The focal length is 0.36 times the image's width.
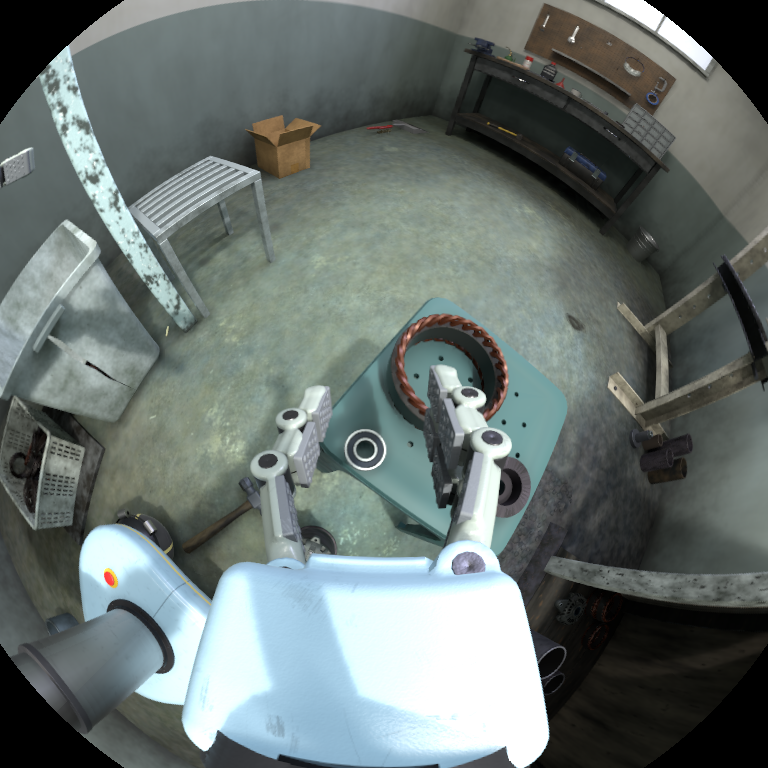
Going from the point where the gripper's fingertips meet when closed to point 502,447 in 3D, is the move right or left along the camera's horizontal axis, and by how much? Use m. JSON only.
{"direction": "right", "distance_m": 0.042}

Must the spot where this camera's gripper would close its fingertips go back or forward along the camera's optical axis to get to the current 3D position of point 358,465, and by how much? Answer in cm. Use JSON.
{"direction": "forward", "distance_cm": 10.4}

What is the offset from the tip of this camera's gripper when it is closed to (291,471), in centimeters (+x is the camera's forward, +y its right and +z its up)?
(-4.2, -3.4, -2.2)

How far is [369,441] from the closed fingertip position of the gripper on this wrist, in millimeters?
121

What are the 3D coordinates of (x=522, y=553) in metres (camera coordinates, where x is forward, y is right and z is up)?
(0.689, 0.434, -0.531)

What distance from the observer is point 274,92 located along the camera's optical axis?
2.735ft

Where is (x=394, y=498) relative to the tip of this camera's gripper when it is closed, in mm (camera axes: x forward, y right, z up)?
(109, 13, -98)

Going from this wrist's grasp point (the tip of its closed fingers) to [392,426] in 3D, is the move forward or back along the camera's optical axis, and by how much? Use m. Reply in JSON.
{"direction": "forward", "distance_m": 0.135}

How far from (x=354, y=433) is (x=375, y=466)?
3.7 cm

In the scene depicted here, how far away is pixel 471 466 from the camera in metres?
0.079

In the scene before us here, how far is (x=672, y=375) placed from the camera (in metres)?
1.156

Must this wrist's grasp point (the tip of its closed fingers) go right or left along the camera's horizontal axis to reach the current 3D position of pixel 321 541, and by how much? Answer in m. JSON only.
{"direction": "left", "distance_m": 0.131}

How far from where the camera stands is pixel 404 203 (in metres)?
1.157

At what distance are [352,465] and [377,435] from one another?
0.122 feet

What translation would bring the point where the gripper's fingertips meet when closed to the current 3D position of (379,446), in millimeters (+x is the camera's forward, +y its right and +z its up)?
(113, -1, -46)

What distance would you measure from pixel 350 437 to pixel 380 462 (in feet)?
0.120

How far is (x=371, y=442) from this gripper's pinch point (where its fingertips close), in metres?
0.121

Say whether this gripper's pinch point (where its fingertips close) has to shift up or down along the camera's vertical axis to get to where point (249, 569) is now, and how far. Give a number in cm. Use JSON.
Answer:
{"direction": "down", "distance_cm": 2.6}

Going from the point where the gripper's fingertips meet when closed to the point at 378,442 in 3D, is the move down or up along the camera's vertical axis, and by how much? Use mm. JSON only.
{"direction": "down", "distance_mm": 42}

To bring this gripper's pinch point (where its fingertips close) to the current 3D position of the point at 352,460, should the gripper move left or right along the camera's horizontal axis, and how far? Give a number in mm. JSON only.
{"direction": "left", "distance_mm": 26}
